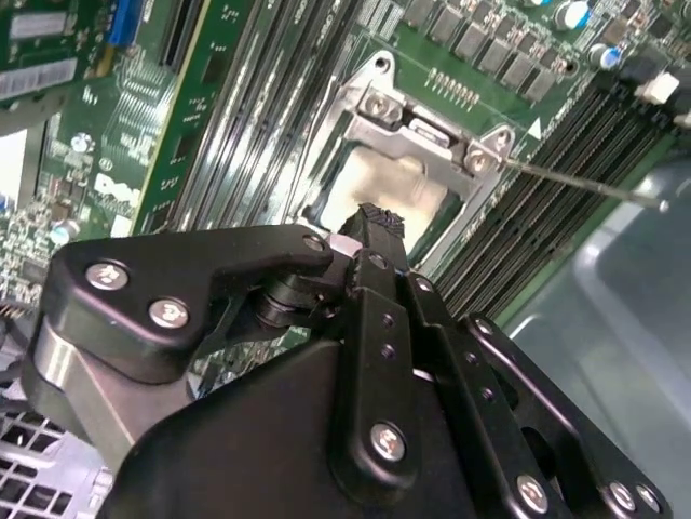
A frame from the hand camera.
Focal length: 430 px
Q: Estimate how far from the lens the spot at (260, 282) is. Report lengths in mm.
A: Around 104 millimetres.
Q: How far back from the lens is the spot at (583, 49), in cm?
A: Around 15.3 centimetres.
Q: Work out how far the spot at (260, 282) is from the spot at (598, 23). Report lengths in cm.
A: Around 14.8 centimetres.
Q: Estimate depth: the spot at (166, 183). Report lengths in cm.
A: Around 16.0 centimetres.
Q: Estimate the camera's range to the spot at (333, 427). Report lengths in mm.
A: Around 67 millimetres.
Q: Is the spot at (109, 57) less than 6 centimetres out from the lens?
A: No.
